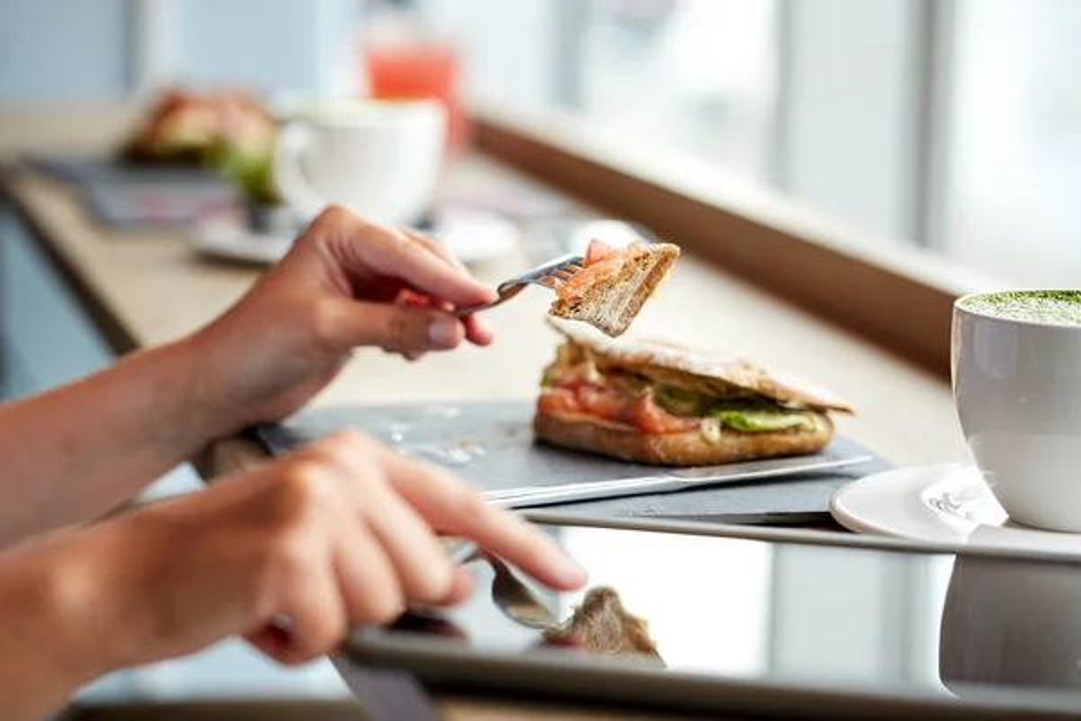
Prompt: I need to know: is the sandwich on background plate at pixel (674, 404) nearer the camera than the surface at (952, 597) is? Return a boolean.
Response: false

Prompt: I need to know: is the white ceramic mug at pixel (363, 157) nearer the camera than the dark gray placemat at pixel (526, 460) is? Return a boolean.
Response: false

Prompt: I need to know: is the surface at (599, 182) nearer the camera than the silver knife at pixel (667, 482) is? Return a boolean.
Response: false

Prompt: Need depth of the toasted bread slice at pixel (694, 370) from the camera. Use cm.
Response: 104.9 cm

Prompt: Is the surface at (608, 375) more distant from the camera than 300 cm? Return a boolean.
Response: false

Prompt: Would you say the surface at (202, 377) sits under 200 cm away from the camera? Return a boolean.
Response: true

